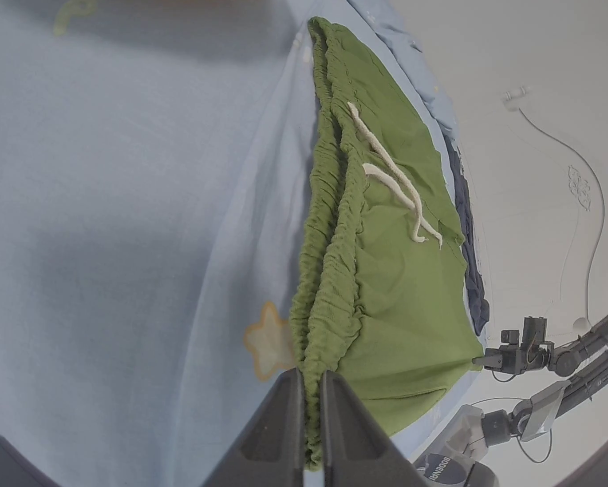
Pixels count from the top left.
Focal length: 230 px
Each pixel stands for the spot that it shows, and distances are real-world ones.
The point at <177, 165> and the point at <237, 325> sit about 8 centimetres from each other.
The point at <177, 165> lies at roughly 9 centimetres from the camera.
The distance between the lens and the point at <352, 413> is 6 centimetres.
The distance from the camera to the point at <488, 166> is 96 centimetres.
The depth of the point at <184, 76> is 10 centimetres.
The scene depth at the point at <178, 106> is 10 centimetres.
